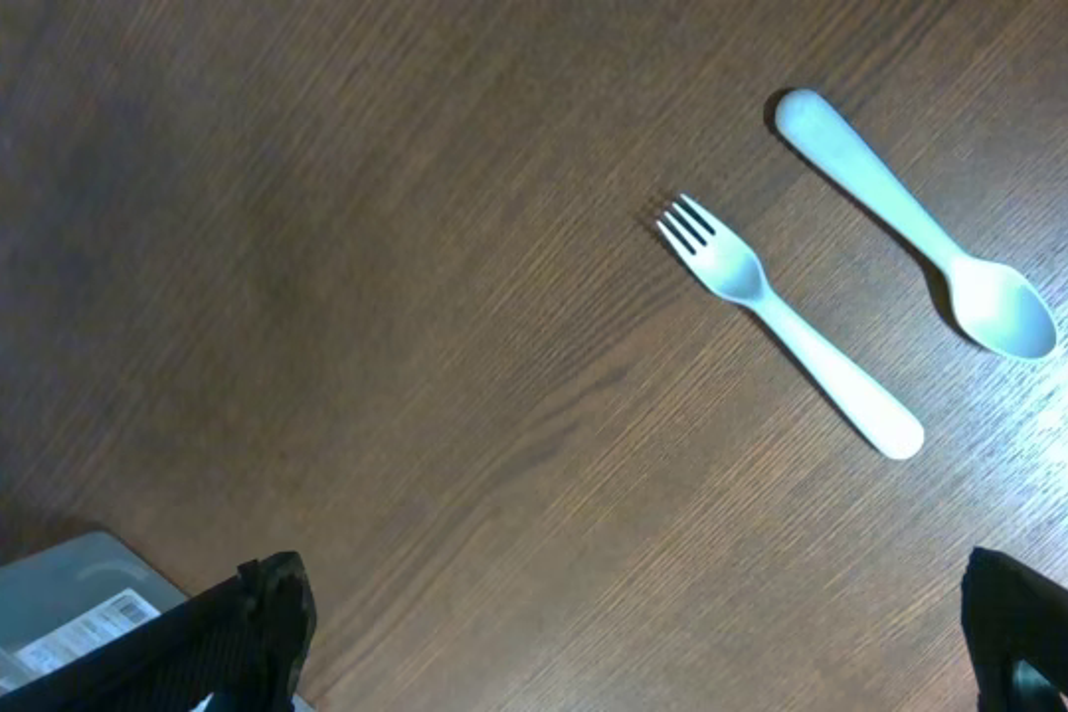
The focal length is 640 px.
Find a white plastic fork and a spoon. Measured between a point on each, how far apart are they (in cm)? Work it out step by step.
White plastic fork: pixel (720, 260), depth ≈ 29.2 cm
Spoon: pixel (1003, 313), depth ≈ 28.4 cm
Gap across the image ≈ 12.7 cm
Depth gap = 29.2 - 28.4 = 0.8 cm
Total distance = √(gap across the image² + depth gap²) = √(12.7² + 0.8²) = 12.7 cm
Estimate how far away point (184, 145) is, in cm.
31.0
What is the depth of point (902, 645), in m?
0.318
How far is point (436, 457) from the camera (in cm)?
32.3
